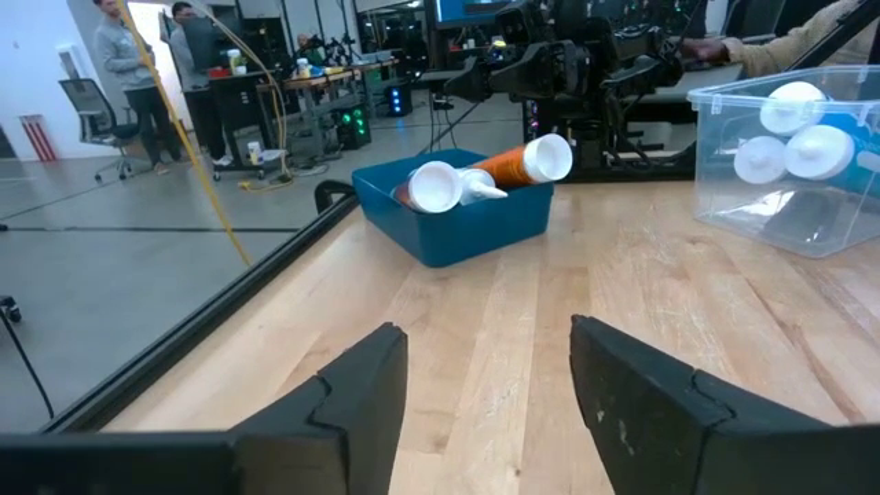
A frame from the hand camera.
Ignoring left-right and up-down, how far ahead of the fingers along the gripper's pointing direction is the blue bin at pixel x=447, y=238? Round it.
14 inches.
